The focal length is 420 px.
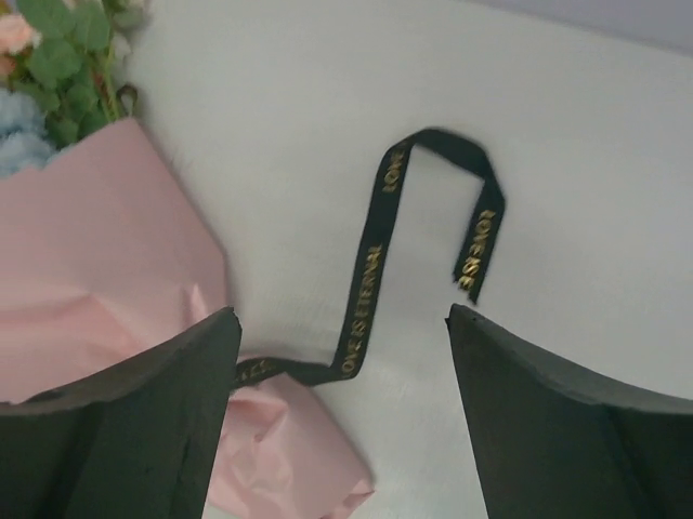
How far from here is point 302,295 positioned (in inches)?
14.16

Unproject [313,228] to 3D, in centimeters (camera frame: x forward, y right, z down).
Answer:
(36.5, -3.0, -3.2)

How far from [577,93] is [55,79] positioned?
0.454m

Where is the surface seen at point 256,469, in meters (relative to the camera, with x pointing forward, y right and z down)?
(0.302, -0.066, 0.147)

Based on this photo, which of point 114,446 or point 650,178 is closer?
point 114,446

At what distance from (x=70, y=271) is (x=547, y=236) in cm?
34.9

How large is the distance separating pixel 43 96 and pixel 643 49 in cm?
51.8

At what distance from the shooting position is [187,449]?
100 mm

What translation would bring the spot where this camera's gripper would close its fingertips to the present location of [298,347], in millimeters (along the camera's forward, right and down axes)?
(207, -40, 52)

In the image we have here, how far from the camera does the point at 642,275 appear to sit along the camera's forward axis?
0.309 metres

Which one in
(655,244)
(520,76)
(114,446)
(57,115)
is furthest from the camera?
(57,115)

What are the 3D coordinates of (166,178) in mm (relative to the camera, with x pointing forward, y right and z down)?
(365, -157, -75)

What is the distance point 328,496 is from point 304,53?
0.376 m

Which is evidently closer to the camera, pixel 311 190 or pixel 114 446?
pixel 114 446

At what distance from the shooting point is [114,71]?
0.407 m

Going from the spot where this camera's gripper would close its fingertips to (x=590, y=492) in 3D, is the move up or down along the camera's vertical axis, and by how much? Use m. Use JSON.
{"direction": "down", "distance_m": 0.018}

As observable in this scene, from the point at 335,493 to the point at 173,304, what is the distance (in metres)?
0.184

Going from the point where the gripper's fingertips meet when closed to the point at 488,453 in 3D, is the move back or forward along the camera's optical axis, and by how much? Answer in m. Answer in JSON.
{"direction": "back", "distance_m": 0.041}

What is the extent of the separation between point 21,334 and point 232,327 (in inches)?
10.66

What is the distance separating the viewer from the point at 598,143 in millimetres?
327

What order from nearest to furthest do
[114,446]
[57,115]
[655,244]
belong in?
[114,446] → [655,244] → [57,115]

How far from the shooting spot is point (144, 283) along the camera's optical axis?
30.1 centimetres

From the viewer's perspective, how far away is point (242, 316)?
371 millimetres

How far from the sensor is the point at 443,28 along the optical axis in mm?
364

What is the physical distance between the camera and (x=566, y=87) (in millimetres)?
337

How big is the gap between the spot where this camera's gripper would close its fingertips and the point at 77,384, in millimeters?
85
